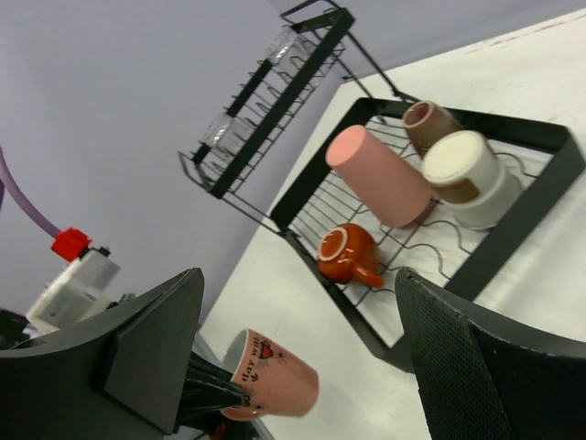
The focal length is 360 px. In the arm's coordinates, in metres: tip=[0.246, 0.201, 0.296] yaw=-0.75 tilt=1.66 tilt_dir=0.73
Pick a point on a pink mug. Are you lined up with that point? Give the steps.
Pink mug: at (279, 384)
Spot straight below the gripper: (558, 431)
Error right in the image ≈ -0.158 m
Error up in the image ≈ 0.040 m
Image right, in the arm's axes = (cos(yaw), sin(yaw)) = (cos(-0.75), sin(-0.75)) = (0.732, -0.682)
Image up, in the arm's axes = (-sin(yaw), cos(yaw)) = (0.682, 0.732)
Move = error right · image right + error up · image up = -0.158 · (0.732, -0.682) + 0.040 · (0.682, 0.732) = (-0.088, 0.137) m
Goal = tip + move = (0.246, 0.201) + (-0.088, 0.137) = (0.158, 0.338) m
Distance to move = √((-0.088)² + 0.137²) = 0.163 m
Lined up (within 0.02 m)? 0.163 ≥ 0.02, so no
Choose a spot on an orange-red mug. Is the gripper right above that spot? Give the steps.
Orange-red mug: at (349, 251)
Spot straight below the gripper: (558, 431)
Error right in the image ≈ -0.111 m
Error up in the image ≈ 0.212 m
Image right, in the arm's axes = (cos(yaw), sin(yaw)) = (cos(-0.75), sin(-0.75)) = (0.732, -0.682)
Image up, in the arm's axes = (-sin(yaw), cos(yaw)) = (0.682, 0.732)
Move = error right · image right + error up · image up = -0.111 · (0.732, -0.682) + 0.212 · (0.682, 0.732) = (0.063, 0.231) m
Goal = tip + move = (0.246, 0.201) + (0.063, 0.231) = (0.309, 0.432) m
Distance to move = √(0.063² + 0.231²) = 0.239 m
Lined up (within 0.02 m)? 0.239 ≥ 0.02, so no
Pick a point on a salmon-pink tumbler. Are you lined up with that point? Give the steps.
Salmon-pink tumbler: at (394, 190)
Spot straight below the gripper: (558, 431)
Error right in the image ≈ -0.030 m
Error up in the image ≈ 0.259 m
Image right, in the arm's axes = (cos(yaw), sin(yaw)) = (cos(-0.75), sin(-0.75)) = (0.732, -0.682)
Image up, in the arm's axes = (-sin(yaw), cos(yaw)) = (0.682, 0.732)
Move = error right · image right + error up · image up = -0.030 · (0.732, -0.682) + 0.259 · (0.682, 0.732) = (0.155, 0.210) m
Goal = tip + move = (0.246, 0.201) + (0.155, 0.210) = (0.401, 0.411) m
Distance to move = √(0.155² + 0.210²) = 0.261 m
Lined up (within 0.02 m)? 0.261 ≥ 0.02, so no
